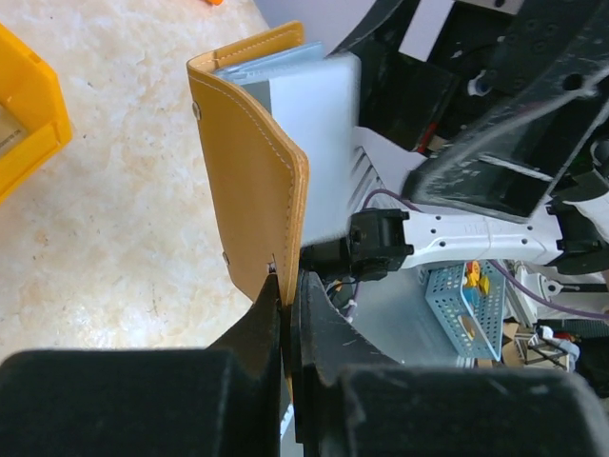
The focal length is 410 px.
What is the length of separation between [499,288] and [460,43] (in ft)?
3.094

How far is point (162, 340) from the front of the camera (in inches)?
15.92

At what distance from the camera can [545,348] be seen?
9.591 ft

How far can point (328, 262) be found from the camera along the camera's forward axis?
57.6 cm

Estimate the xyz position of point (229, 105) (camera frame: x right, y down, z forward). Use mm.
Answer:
(-23, -38, 127)

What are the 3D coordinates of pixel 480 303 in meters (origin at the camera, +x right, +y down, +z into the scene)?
(0.437, 0.186, 1.033)

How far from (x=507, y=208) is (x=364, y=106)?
106mm

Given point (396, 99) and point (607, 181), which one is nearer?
point (396, 99)

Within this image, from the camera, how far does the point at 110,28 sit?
449mm

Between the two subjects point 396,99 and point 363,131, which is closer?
point 396,99

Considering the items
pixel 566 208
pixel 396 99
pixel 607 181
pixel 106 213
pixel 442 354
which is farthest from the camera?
pixel 442 354

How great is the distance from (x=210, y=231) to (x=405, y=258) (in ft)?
0.794

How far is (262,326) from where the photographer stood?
95mm

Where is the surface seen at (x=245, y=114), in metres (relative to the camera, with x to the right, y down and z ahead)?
(-0.018, -0.034, 0.121)

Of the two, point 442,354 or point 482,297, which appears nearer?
point 442,354

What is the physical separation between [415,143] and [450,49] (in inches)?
2.26

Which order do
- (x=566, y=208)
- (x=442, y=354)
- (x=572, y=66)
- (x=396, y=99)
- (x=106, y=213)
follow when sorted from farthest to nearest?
(x=442, y=354), (x=566, y=208), (x=106, y=213), (x=396, y=99), (x=572, y=66)

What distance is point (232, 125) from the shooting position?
0.130 metres

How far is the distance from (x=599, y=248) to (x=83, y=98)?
1.982ft

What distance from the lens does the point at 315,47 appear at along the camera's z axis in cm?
18.0

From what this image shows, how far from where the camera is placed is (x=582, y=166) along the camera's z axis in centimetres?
29.4

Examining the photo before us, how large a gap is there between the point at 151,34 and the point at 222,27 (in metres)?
0.139

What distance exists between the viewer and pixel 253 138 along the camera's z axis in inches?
4.76
